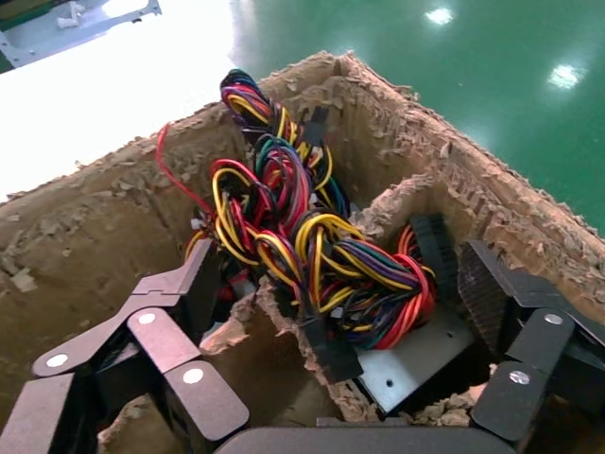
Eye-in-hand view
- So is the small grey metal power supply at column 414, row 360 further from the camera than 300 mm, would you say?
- no
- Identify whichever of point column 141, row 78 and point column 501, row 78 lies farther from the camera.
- point column 501, row 78
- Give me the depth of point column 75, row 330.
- about 275 mm
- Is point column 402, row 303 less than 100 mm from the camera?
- no
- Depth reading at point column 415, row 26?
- about 1960 mm
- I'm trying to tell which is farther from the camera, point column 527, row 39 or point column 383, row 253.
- point column 527, row 39
